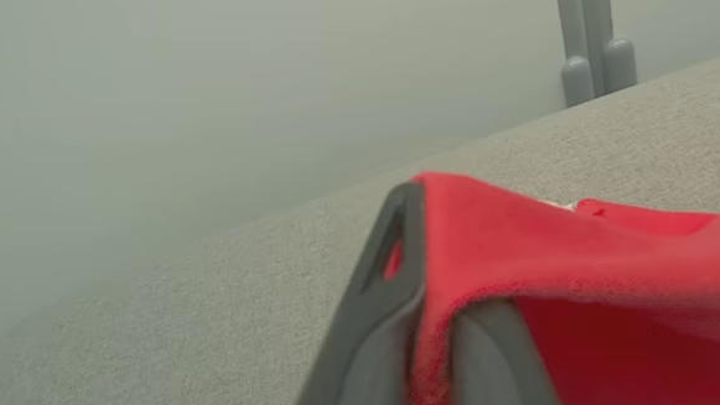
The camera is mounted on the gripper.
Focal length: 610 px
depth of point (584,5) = 0.68 m
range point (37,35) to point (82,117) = 0.10 m
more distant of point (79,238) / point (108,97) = point (79,238)
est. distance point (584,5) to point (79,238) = 0.67 m
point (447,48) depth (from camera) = 0.69 m
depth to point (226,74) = 0.67 m
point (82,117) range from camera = 0.68 m
